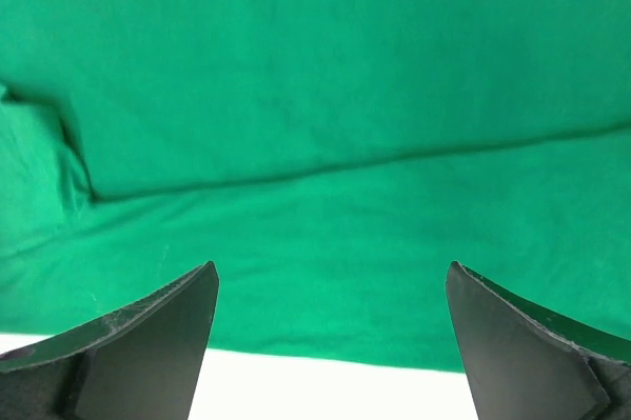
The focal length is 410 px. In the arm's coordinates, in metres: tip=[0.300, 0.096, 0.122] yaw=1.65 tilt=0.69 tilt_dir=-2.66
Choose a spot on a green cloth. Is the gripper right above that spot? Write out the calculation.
Green cloth: at (333, 132)
Where the gripper would land: (386, 210)
Offset right in the image ≈ -0.033 m
Offset up in the image ≈ 0.046 m
Image right, in the arm's axes = (cos(yaw), sin(yaw)) = (cos(1.65), sin(1.65)) = (-0.079, 0.997)
Image up, in the arm's axes = (-sin(yaw), cos(yaw)) = (-0.997, -0.079)
Move = offset right × image right + offset up × image up = -0.033 × (-0.079, 0.997) + 0.046 × (-0.997, -0.079) = (-0.043, -0.037) m
New position = tip + move = (0.300, 0.096) + (-0.043, -0.037) = (0.257, 0.059) m
Distance to move = √((-0.043)² + (-0.037)²) = 0.057 m
Lined up (within 0.02 m)? 0.057 ≥ 0.02, so no
